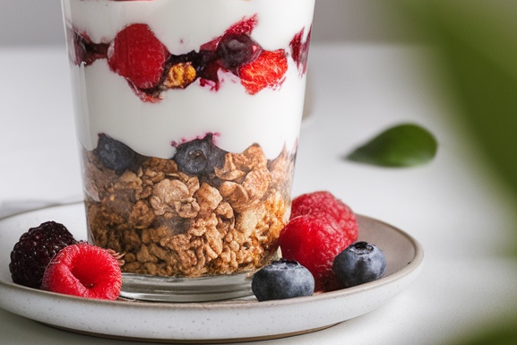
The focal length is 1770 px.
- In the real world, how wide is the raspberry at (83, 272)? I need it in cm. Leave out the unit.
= 2.4
